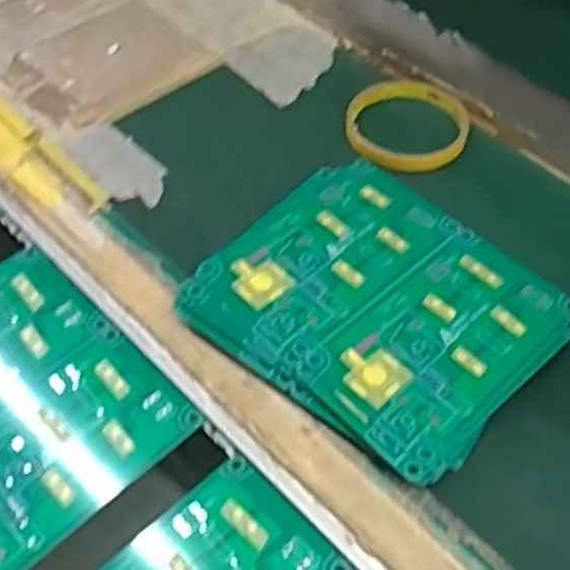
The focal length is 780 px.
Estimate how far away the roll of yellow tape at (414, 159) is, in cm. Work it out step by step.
Edge pixels: (344, 126), (470, 126)
Actual span ≈ 8.7 cm
Span in pixels = 470 - 344 = 126 px
Distance = focal length × actual span / span in pixels = 780 × 8.7 / 126 = 53.9 cm
